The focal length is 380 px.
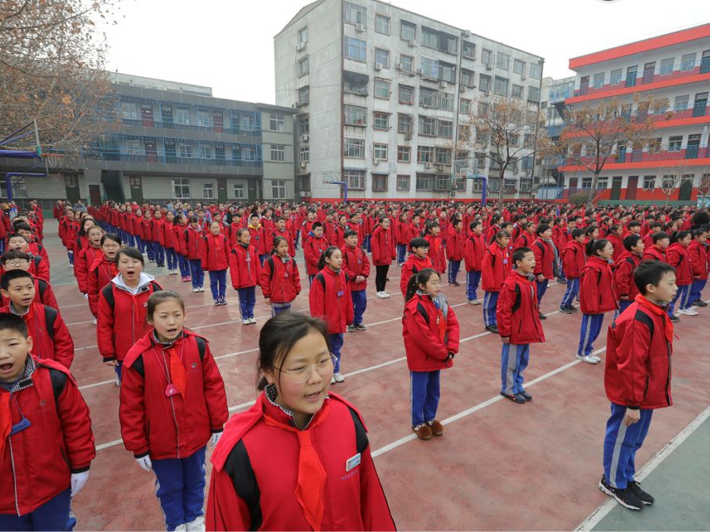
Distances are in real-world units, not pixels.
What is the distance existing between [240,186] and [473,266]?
31039 millimetres

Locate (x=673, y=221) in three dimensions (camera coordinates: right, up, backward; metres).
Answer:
(9.77, 1.37, -11.82)

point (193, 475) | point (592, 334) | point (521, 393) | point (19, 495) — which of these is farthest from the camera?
point (592, 334)

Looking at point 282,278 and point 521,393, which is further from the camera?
point 282,278

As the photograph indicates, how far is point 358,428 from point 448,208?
21.6 meters

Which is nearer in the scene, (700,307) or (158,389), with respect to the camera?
(158,389)

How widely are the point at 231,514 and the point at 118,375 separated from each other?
4.24m

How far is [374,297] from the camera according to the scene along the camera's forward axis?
371 inches

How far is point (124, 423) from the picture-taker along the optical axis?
2.50m

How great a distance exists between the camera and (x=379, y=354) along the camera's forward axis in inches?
238

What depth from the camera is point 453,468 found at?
11.6ft

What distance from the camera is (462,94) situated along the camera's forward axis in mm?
37754

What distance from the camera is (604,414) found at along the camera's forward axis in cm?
444

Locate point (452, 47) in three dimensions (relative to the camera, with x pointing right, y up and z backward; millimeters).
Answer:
(9342, 21106, -36470)

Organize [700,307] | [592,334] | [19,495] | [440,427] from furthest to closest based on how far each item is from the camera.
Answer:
[700,307] → [592,334] → [440,427] → [19,495]

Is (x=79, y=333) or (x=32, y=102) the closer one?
(x=79, y=333)

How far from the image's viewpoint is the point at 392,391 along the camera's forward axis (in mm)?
4920

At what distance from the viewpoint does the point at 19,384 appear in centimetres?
213

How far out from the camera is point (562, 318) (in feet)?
26.3

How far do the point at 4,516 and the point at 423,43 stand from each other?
40019 millimetres

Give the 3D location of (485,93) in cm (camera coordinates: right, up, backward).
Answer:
(1315, 1758, -3853)

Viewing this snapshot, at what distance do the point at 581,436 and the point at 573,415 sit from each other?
1.33ft

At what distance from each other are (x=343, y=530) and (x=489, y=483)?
2442 mm
